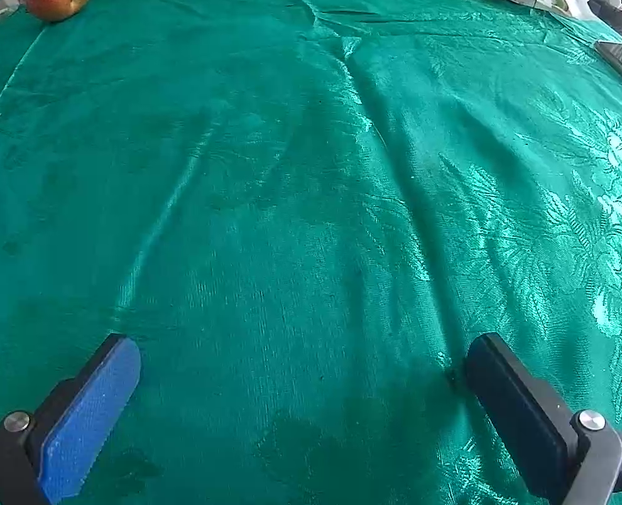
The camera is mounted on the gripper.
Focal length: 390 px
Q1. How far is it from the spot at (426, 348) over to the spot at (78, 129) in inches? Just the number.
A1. 7.6

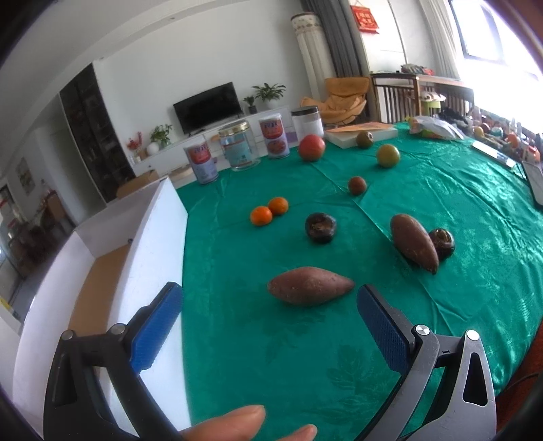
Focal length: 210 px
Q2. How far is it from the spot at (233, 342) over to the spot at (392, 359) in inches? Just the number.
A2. 6.6

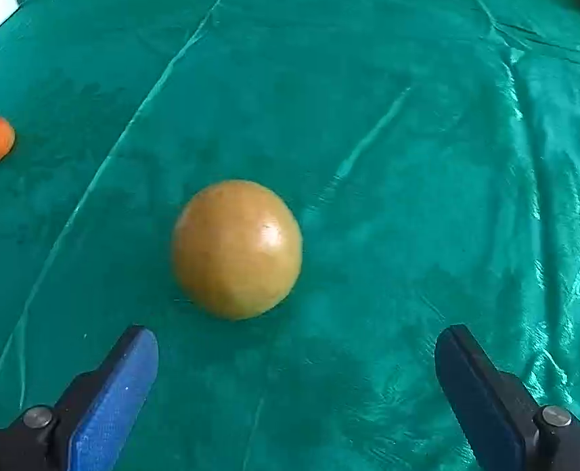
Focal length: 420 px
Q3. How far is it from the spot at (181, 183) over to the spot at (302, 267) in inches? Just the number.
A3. 3.1

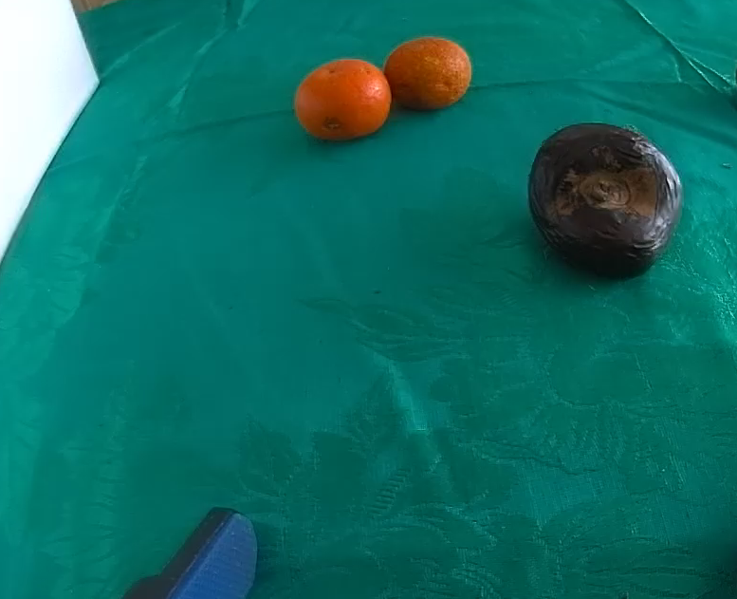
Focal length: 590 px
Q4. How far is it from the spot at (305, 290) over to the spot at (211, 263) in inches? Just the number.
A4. 1.4

